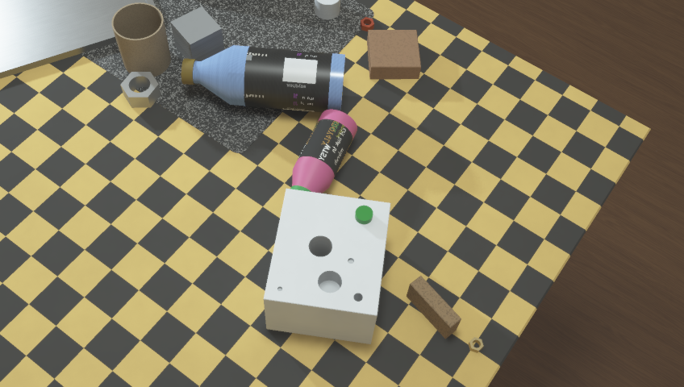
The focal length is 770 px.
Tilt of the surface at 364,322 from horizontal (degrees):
90 deg
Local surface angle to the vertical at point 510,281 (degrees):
90 deg
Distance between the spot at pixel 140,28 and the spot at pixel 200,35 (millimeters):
82 mm
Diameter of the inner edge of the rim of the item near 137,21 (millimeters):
55 mm
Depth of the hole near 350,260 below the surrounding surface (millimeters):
4 mm
